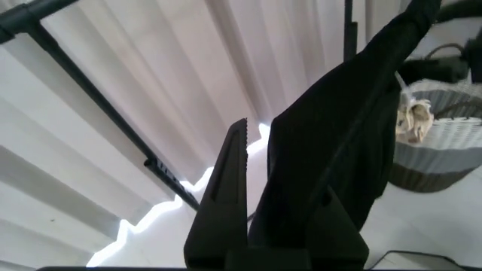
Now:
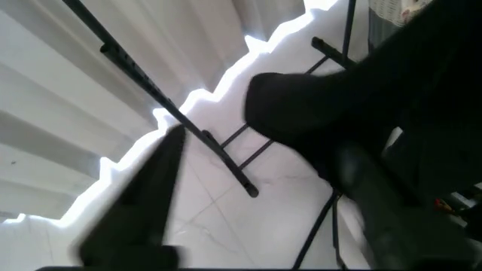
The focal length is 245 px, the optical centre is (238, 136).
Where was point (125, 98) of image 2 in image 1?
[151, 170]
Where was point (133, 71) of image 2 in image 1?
[162, 168]
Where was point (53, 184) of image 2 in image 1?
[75, 241]
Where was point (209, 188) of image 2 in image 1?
hidden
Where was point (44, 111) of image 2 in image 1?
[84, 179]
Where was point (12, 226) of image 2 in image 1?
out of view
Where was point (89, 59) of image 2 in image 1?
[129, 139]
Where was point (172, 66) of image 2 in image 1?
[195, 145]
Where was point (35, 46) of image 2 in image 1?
[91, 131]
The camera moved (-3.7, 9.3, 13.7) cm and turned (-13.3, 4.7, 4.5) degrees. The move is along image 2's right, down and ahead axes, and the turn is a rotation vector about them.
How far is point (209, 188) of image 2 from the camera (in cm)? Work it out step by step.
Same point in image 1: hidden, so can't triangulate
Depth ≈ 105.4 cm
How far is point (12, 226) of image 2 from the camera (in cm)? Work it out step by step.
Same point in image 1: out of view, so can't triangulate
Depth ≈ 120.8 cm
